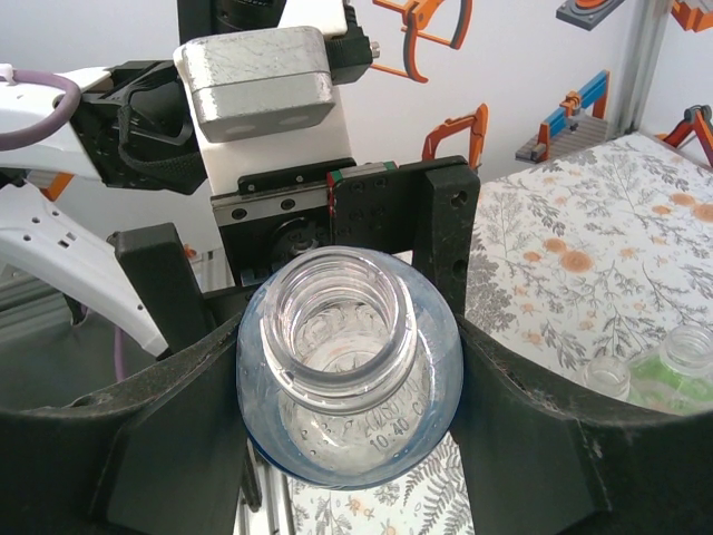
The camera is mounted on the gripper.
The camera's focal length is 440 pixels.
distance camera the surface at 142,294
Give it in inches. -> approximately 6.3 in
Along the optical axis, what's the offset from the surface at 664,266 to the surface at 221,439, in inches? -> approximately -17.6 in
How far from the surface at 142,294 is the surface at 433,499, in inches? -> approximately 14.3 in
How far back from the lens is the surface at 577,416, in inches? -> approximately 2.5 in
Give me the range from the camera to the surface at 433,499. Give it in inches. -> approximately 16.3 in
